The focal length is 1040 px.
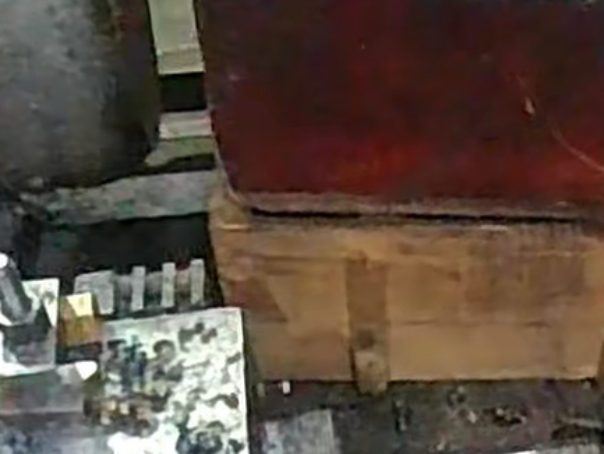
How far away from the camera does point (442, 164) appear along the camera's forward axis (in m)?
0.584

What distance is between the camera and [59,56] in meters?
0.637

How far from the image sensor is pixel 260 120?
581 mm

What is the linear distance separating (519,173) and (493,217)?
38mm

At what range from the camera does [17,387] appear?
49.3 cm

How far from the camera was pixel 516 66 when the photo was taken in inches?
21.02

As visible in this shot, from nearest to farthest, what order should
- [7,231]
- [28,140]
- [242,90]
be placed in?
[242,90] < [28,140] < [7,231]

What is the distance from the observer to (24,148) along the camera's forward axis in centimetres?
65.8

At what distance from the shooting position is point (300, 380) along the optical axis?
2.398ft

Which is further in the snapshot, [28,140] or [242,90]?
[28,140]

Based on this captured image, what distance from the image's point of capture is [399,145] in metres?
0.583

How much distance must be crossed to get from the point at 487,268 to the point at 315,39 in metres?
0.182

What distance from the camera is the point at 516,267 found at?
2.078 feet

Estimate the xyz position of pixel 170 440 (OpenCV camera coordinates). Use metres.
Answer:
(-0.057, 0.096, 0.483)

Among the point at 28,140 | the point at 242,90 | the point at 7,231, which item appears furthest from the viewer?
the point at 7,231

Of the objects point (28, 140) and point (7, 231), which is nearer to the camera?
point (28, 140)

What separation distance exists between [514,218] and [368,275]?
99mm

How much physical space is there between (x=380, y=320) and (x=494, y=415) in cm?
10.7

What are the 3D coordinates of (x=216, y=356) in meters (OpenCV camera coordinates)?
(-0.039, 0.062, 0.513)

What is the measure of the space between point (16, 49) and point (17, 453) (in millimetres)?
252

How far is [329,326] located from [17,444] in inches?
9.70

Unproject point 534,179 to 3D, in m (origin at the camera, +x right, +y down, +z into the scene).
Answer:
(0.133, -0.027, 0.580)
